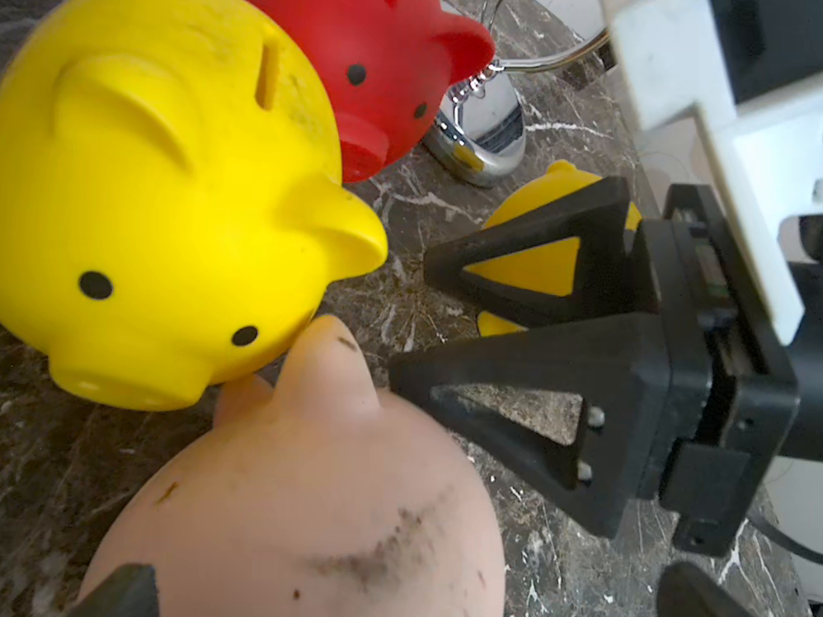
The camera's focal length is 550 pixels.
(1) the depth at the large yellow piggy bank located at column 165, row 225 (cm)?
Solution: ~12.2 centimeters
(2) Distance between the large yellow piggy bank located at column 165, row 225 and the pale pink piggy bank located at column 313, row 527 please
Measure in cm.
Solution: ~6.9 centimeters
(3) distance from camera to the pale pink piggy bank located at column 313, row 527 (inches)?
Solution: ~4.6 inches
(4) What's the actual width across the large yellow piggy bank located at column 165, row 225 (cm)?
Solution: ~9.8 centimeters
